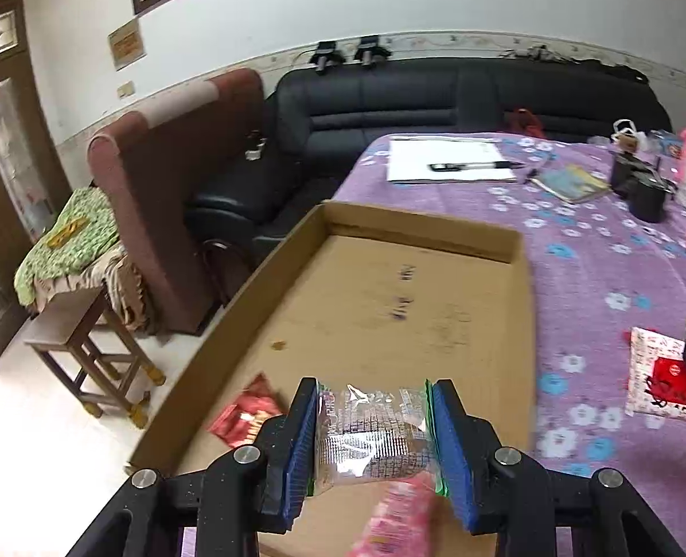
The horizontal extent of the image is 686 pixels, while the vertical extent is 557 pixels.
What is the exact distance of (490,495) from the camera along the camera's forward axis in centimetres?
6.4

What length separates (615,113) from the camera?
3.431 feet

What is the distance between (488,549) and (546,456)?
0.071 meters

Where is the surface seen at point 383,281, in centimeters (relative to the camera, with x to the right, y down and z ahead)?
(3.6, 0.3, 30.9)

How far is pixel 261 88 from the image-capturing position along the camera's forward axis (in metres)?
1.608

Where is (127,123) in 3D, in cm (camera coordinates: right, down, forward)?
(-70.9, -50.6, 91.0)

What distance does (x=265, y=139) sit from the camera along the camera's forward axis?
149.3 cm

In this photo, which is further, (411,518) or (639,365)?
(639,365)

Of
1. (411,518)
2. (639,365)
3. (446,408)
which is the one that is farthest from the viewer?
(639,365)

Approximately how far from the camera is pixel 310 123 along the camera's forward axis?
1.438 meters

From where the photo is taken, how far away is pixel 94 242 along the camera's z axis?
142.3cm

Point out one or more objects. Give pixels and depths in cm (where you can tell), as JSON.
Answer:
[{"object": "clear-wrapped snack", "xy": [372, 436]}, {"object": "shallow cardboard box", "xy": [513, 244], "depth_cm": 29.9}, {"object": "pink packet", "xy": [395, 528], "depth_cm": 14.1}, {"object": "wooden stool", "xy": [94, 353]}, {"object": "red packet", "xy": [246, 413], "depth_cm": 19.5}]

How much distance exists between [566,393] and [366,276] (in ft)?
0.641

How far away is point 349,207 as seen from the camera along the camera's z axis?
1.151 feet

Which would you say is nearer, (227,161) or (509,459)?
(509,459)

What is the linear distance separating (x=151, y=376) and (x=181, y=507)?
140.4cm

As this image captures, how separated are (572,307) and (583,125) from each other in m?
1.356

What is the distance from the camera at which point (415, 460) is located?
0.318 ft
